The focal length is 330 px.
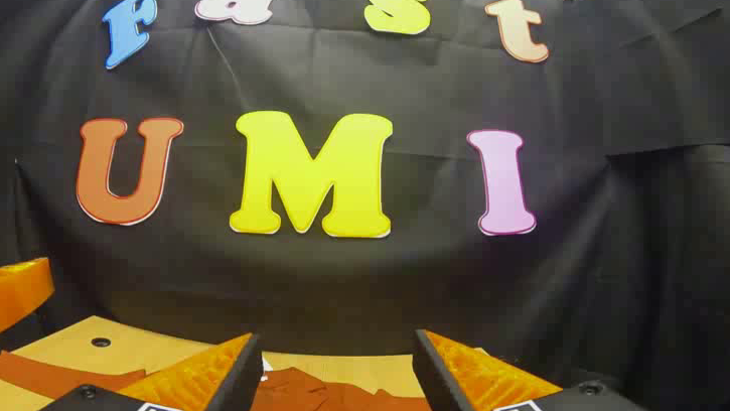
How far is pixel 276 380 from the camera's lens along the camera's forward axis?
0.579m

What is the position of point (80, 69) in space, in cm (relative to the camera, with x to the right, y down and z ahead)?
(-78.9, -43.1, 55.5)

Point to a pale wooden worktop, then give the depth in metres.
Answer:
[117,363], 0.483 metres

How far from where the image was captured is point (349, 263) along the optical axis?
2.322 ft

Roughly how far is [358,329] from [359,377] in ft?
0.451

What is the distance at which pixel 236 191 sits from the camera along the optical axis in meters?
0.676

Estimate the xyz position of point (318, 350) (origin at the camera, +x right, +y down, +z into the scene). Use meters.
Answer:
(-0.109, 0.413, 0.735)

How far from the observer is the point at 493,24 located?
31.52 inches

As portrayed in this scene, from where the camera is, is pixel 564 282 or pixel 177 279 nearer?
pixel 177 279

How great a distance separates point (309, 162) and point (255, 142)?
135mm

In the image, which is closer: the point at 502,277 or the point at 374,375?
the point at 374,375

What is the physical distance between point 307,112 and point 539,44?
79.2 cm

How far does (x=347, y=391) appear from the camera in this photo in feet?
1.841

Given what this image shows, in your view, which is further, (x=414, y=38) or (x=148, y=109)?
(x=414, y=38)

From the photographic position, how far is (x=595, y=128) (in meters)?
0.828

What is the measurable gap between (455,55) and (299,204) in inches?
24.22

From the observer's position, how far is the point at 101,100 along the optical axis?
1.919 feet

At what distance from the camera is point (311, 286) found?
70.2 centimetres
